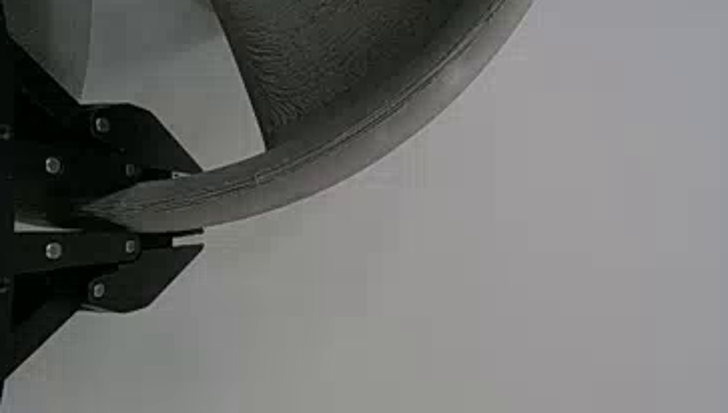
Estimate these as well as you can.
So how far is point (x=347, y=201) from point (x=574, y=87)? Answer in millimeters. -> 147 millimeters.
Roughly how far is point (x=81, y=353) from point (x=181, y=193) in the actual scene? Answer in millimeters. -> 206 millimeters.
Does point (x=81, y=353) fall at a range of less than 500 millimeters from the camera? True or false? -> True.
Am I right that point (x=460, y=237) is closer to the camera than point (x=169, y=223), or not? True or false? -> False.
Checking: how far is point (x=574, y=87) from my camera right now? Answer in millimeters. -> 247 millimeters.
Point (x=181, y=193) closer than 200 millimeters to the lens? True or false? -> True.
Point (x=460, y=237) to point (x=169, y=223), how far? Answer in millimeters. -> 169 millimeters.
